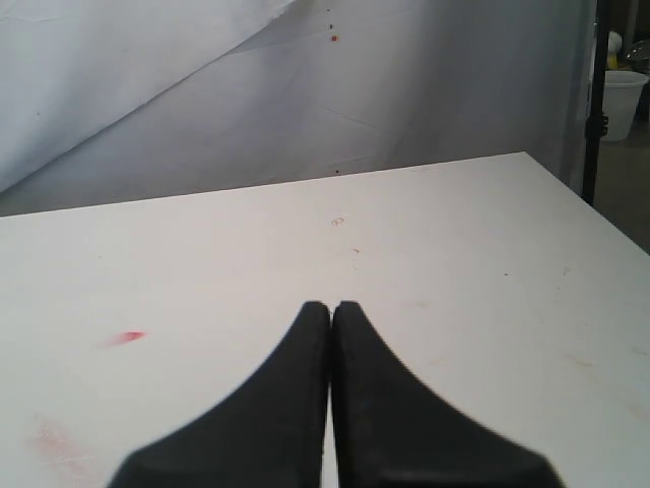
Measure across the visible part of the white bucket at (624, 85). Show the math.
Real size ≈ 34.2 cm
Edge pixels: (621, 140), (627, 71)
Size in pixels = √((627 - 621)² + (140 - 71)²) = 69 px
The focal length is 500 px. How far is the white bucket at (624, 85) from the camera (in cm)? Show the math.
Depth = focal length · real size / size in pixels = 500 · 34.2 / 69 = 247.8 cm
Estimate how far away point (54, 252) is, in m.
0.588
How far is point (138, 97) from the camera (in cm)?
89.8
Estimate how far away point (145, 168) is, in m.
0.964
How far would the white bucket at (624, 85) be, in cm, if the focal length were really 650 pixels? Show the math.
Depth = focal length · real size / size in pixels = 650 · 34.2 / 69 = 322.2 cm
